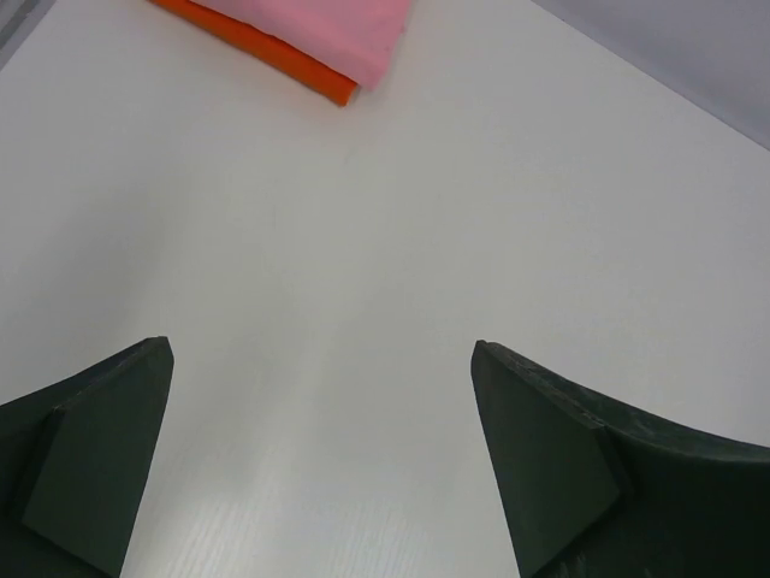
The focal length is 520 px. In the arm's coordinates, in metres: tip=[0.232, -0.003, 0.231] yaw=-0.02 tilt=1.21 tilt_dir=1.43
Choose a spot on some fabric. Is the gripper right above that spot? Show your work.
Fabric: at (232, 30)
Going straight down, the gripper lands at: (220, 415)
Error right in the picture ≈ -0.014 m, ignoring height (the point only appears right of the landing spot because of the viewpoint)
Error up in the picture ≈ 0.302 m
Picture right, in the arm's axes = (cos(yaw), sin(yaw)) = (cos(-0.02), sin(-0.02)) = (1.000, -0.020)
Picture up, in the arm's axes = (-sin(yaw), cos(yaw)) = (0.020, 1.000)
Move = error right * picture right + error up * picture up = -0.014 * (1.000, -0.020) + 0.302 * (0.020, 1.000) = (-0.008, 0.302) m
Goal = tip + move = (0.232, -0.003) + (-0.008, 0.302) = (0.224, 0.299) m
Distance to move = sqrt((-0.008)^2 + 0.302^2) = 0.302 m
Lined up (within 0.02 m)? 0.302 >= 0.02, so no
